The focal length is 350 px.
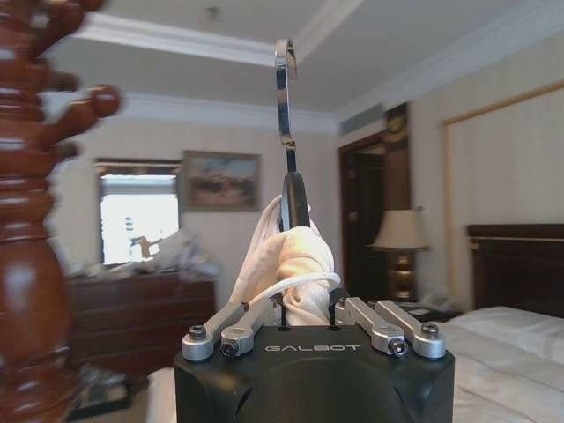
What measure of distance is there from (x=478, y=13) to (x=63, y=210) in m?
3.422

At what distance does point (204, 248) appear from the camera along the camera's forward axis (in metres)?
3.429

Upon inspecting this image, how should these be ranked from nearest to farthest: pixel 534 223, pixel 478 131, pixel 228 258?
1. pixel 534 223
2. pixel 478 131
3. pixel 228 258

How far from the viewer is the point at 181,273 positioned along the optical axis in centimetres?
286.0

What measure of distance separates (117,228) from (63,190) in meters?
0.550

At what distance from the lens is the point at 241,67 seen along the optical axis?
2727 millimetres

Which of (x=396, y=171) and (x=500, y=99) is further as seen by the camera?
(x=396, y=171)

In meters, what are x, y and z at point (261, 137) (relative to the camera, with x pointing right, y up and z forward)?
(-0.240, 0.843, 3.697)

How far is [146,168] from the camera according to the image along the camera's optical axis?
3.185 meters

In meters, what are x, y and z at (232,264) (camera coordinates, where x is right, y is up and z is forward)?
(-0.525, -0.493, 3.536)

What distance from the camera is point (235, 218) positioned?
3559mm

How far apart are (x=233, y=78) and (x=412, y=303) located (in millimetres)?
2320

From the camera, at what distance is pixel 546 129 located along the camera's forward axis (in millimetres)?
2004

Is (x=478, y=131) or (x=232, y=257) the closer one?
(x=478, y=131)

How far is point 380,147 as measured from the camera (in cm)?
349.0

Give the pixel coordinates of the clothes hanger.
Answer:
[288,132]

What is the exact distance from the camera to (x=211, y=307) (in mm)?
2955

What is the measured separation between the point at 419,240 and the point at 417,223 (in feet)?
0.436
